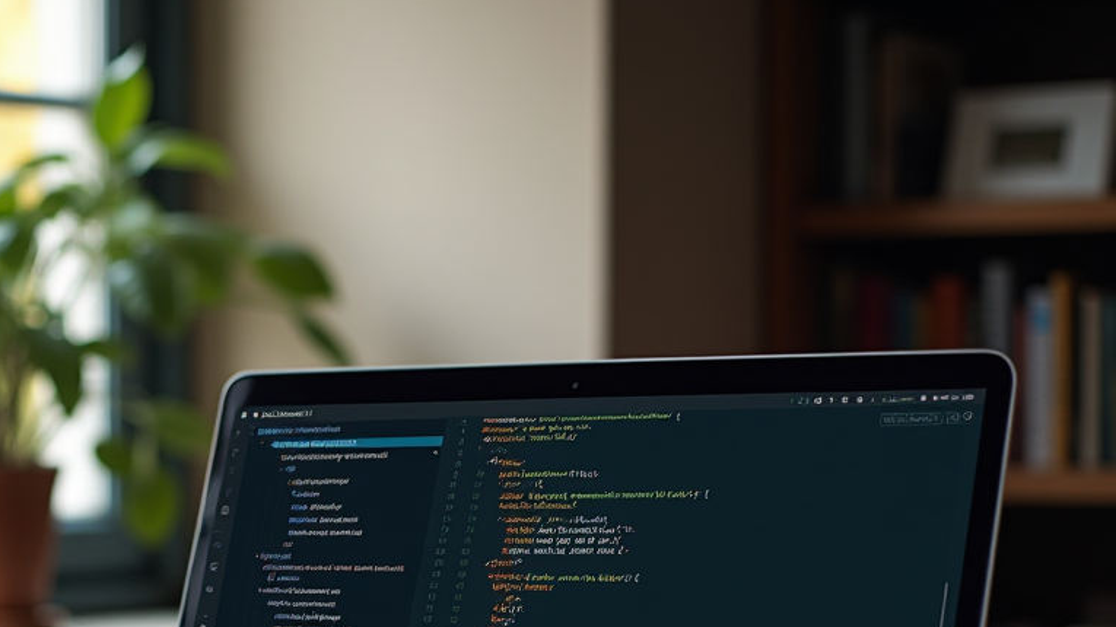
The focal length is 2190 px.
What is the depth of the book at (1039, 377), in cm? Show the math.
Opposite edges: (1040, 285), (1037, 469)
Actual size ≈ 27.8 cm
Size in the image = √((1040 - 1037)² + (469 - 285)²) = 184 px
Depth = focal length × actual size / size in the image = 2190 × 27.8 / 184 = 330.9 cm
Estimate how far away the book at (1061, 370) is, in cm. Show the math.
Opposite edges: (1061, 271), (1060, 470)
Actual size ≈ 30.1 cm
Size in the image = √((1061 - 1060)² + (470 - 271)²) = 199 px
Depth = focal length × actual size / size in the image = 2190 × 30.1 / 199 = 331.3 cm
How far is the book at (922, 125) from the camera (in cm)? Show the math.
Opposite edges: (921, 34), (917, 196)
Actual size ≈ 26.1 cm
Size in the image = √((921 - 917)² + (196 - 34)²) = 162 px
Depth = focal length × actual size / size in the image = 2190 × 26.1 / 162 = 352.8 cm
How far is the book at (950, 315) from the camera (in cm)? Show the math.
Opposite edges: (948, 273), (945, 348)
Actual size ≈ 11.9 cm
Size in the image = √((948 - 945)² + (348 - 273)²) = 75 px
Depth = focal length × actual size / size in the image = 2190 × 11.9 / 75 = 347.5 cm
